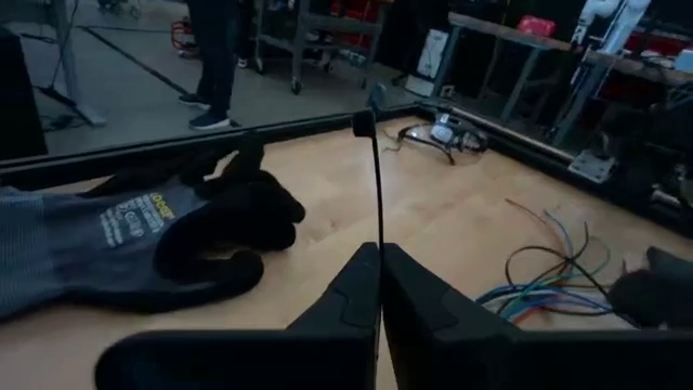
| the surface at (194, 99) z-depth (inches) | 100.9 |
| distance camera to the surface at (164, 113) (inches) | 91.9 |
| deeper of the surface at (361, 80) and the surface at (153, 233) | surface at (361, 80) |
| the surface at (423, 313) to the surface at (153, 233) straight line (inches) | 8.4 |
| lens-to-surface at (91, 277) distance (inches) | 7.8 |
